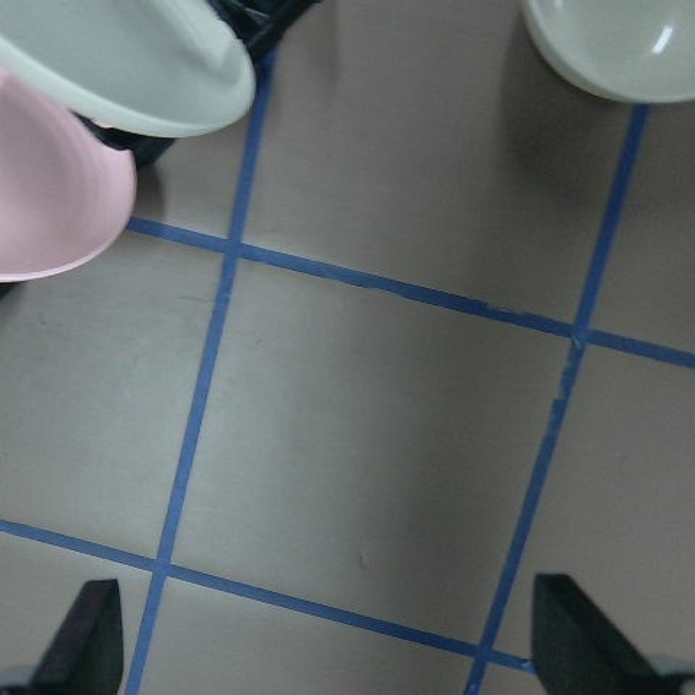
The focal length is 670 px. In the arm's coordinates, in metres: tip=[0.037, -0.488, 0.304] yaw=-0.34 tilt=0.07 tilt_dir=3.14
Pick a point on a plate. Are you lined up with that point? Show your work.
Plate: at (158, 68)
Spot straight below the gripper: (318, 374)
Error right in the picture ≈ -0.087 m
Error up in the picture ≈ 0.183 m
Picture right, in the arm's axes = (cos(yaw), sin(yaw)) = (cos(-0.34), sin(-0.34)) = (0.943, -0.333)
Picture up, in the arm's axes = (-sin(yaw), cos(yaw)) = (0.333, 0.943)
Move = error right × picture right + error up × picture up = -0.087 × (0.943, -0.333) + 0.183 × (0.333, 0.943) = (-0.021, 0.202) m
Goal = tip + move = (0.037, -0.488) + (-0.021, 0.202) = (0.016, -0.286) m
Length of the move = √((-0.021)² + 0.202²) = 0.203 m
Lined up (within 0.02 m)? 0.203 ≥ 0.02, so no
